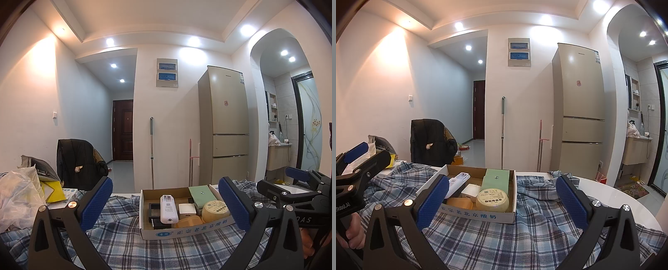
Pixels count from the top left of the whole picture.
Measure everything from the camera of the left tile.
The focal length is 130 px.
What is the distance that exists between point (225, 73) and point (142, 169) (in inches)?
64.78

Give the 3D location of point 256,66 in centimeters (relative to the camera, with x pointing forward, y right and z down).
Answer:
(136.8, 142.4, -115.5)

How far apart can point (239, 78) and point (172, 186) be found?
172.5 cm

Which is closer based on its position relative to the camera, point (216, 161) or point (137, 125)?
point (216, 161)

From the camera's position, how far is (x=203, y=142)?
163.2cm

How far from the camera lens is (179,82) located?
173.3 centimetres

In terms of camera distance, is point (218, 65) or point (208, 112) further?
point (218, 65)

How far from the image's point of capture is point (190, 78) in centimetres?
174.3

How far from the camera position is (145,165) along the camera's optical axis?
172.5 cm

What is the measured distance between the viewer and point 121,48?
164.3 cm

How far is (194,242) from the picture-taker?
0.201 metres

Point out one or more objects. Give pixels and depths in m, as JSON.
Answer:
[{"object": "plaid cloth", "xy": [128, 245], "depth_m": 0.188}, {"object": "shallow cardboard box", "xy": [182, 232], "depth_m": 0.216}, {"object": "white charger", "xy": [168, 208], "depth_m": 0.278}, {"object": "black jacket", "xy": [78, 162], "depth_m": 1.160}, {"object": "white cube adapter", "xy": [186, 211], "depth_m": 0.297}, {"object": "green flat box", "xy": [202, 195], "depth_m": 0.345}]

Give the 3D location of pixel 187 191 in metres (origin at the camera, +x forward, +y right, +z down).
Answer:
(0.402, 0.074, 0.174)

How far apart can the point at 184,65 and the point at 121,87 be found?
8.788 feet

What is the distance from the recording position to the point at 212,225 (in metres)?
0.227

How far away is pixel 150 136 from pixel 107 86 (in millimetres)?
2900

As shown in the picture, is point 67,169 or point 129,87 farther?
point 129,87

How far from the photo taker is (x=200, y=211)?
0.982ft
